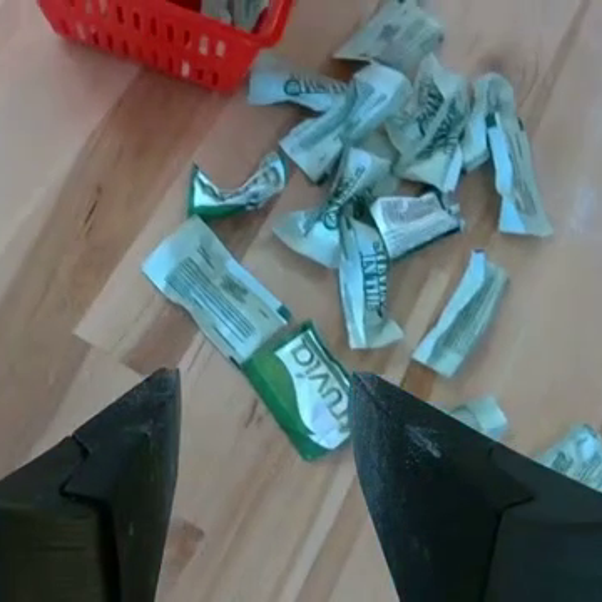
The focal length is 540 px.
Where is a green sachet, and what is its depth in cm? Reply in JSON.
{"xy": [295, 373], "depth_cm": 22.8}
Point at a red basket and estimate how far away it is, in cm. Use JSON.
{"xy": [154, 32], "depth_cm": 22.3}
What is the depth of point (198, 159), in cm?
25.0
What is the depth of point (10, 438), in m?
0.212
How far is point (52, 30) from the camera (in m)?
0.254
